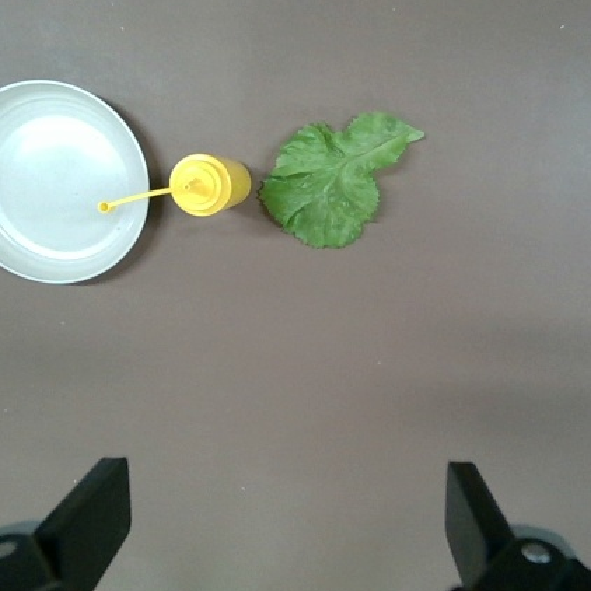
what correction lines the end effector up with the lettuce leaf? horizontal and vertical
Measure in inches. That's 0.2in to the right and 4.0in up.
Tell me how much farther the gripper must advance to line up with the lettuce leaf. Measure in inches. Close to 15.5in.
